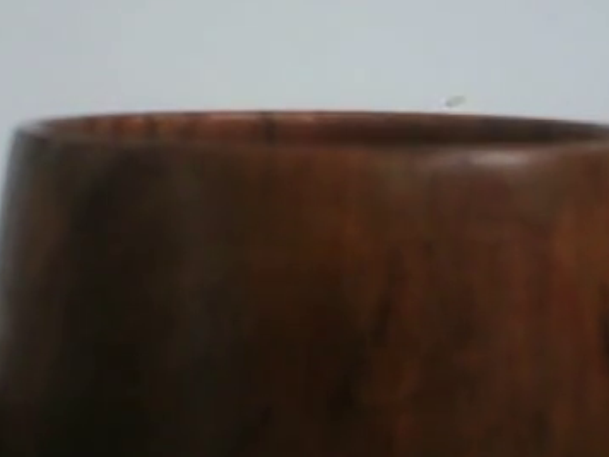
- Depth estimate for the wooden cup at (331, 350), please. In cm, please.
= 6.6
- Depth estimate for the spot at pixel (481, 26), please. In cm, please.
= 24.6
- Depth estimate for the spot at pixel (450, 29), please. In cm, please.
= 24.3
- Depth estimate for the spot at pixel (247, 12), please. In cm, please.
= 23.9
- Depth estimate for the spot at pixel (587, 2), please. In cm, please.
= 26.0
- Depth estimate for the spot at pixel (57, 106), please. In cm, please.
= 20.4
